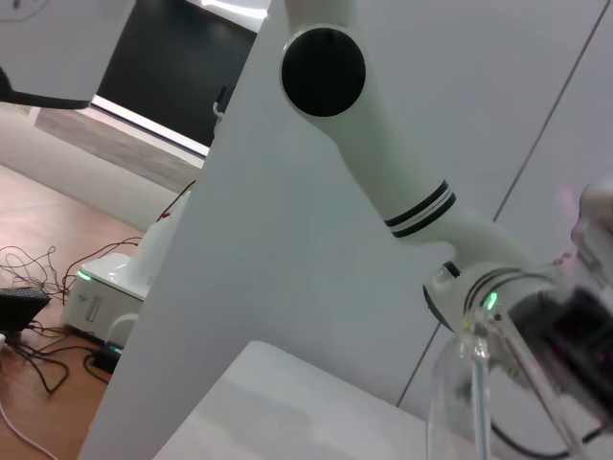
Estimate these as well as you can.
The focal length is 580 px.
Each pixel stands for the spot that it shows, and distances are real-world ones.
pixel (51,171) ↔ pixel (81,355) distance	1.95 m
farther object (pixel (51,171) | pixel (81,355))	pixel (51,171)
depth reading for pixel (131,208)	3.31 m
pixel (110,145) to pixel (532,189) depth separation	2.99 m
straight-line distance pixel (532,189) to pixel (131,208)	2.90 m
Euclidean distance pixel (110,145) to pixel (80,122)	0.27 m
